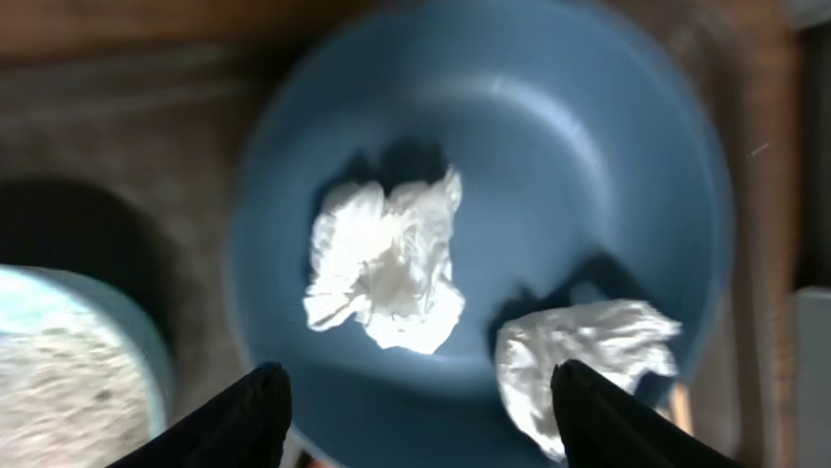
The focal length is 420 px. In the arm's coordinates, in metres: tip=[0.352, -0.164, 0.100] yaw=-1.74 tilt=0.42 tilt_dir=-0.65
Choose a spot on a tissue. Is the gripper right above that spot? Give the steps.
Tissue: pixel (382, 267)
Where the gripper would land: (376, 301)
Gap right in the image ≈ 0.003 m
Gap up in the image ≈ 0.015 m
Image right, in the arm's axes = (cos(yaw), sin(yaw)) = (cos(-1.74), sin(-1.74)) = (-0.168, -0.986)
Image up, in the arm's axes = (-sin(yaw), cos(yaw)) = (0.986, -0.168)
Move = gap right · image right + gap up · image up = 0.003 · (-0.168, -0.986) + 0.015 · (0.986, -0.168) = (0.014, -0.005) m
Target = tip + move = (0.352, -0.164) + (0.014, -0.005) = (0.366, -0.169) m
Length of the move = √(0.014² + (-0.005)²) = 0.015 m
Lined up (within 0.02 m)? 0.015 < 0.02, so yes
